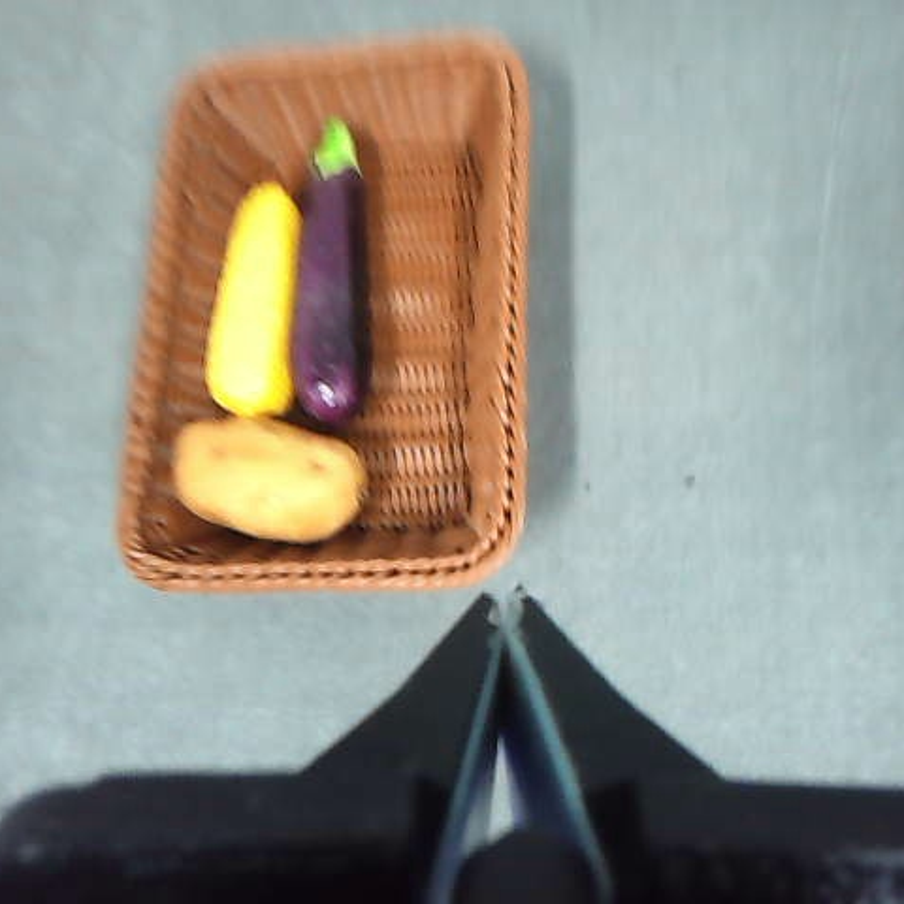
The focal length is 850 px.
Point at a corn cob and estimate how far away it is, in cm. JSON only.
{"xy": [253, 296], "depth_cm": 42.9}
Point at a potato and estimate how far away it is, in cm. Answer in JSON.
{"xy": [268, 479], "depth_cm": 38.8}
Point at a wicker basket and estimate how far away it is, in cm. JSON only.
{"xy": [417, 311], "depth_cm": 46.7}
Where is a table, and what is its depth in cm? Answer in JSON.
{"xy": [801, 375], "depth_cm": 44.2}
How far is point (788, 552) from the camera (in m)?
0.42
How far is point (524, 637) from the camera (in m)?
0.11
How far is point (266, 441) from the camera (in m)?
0.39
